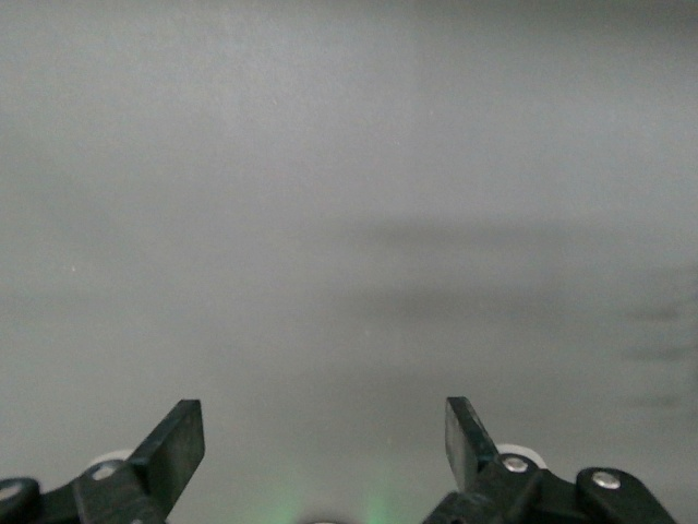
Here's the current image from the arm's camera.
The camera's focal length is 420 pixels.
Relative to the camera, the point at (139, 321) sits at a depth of 56.2 cm.
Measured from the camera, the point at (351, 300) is 55.8 cm away.
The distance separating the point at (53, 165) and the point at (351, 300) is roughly 39.6 cm.
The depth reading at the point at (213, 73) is 47.1 cm.
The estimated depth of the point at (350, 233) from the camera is 53.0 cm.
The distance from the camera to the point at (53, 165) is 49.9 cm.
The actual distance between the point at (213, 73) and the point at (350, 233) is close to 24.0 cm.
